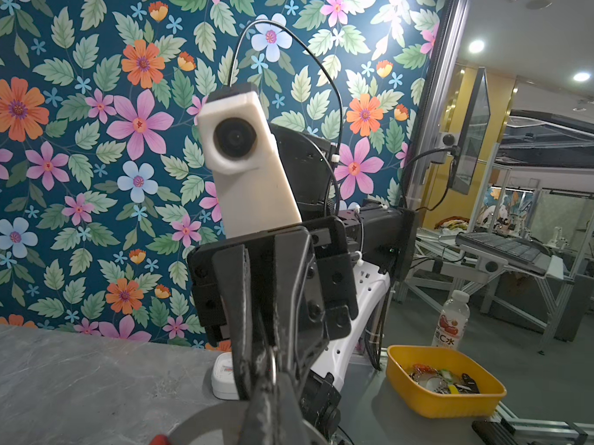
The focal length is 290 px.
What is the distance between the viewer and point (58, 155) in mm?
607

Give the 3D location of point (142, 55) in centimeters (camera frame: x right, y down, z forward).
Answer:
(-33.1, -33.2, 60.0)

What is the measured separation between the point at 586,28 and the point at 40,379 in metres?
4.049

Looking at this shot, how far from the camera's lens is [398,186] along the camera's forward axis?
75.2cm

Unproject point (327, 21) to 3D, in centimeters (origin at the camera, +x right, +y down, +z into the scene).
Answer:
(6.2, -41.0, 64.6)

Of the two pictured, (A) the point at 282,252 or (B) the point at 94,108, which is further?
(B) the point at 94,108

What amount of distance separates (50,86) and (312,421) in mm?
781

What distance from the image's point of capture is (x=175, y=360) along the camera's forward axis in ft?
2.011

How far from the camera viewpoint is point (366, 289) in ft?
1.565

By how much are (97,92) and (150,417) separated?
0.612m

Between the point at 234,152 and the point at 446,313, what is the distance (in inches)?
34.12

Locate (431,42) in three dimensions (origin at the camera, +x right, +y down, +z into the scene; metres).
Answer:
(0.304, -0.386, 0.697)

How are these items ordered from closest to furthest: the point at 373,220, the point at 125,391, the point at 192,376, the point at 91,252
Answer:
the point at 373,220
the point at 125,391
the point at 192,376
the point at 91,252

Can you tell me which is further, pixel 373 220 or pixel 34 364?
pixel 34 364

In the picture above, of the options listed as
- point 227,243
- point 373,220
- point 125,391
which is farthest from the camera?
point 125,391

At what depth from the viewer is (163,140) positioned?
2.101 ft

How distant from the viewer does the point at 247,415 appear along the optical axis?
7.3cm

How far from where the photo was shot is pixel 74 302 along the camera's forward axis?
66.7 cm

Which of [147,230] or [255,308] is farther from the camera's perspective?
[147,230]

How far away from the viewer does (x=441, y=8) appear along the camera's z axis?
68.4 centimetres

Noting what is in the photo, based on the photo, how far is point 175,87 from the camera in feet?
2.043

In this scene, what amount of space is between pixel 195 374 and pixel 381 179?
59.4 cm

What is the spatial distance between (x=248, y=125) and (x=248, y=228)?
2.38 inches
